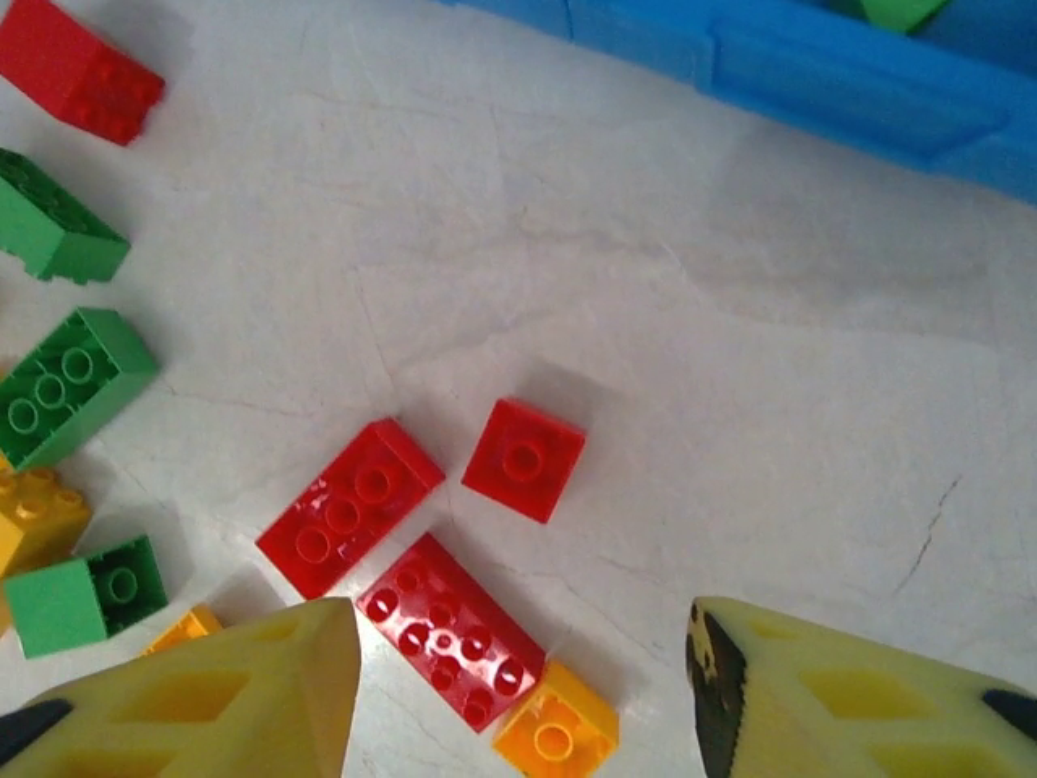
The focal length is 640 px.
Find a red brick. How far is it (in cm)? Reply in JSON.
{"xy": [451, 632], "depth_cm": 22.0}
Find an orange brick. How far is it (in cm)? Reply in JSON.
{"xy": [558, 730], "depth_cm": 21.5}
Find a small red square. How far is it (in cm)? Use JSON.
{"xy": [524, 459], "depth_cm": 21.0}
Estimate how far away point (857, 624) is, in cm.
21.5
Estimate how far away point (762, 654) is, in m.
0.071
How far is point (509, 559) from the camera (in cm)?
23.5
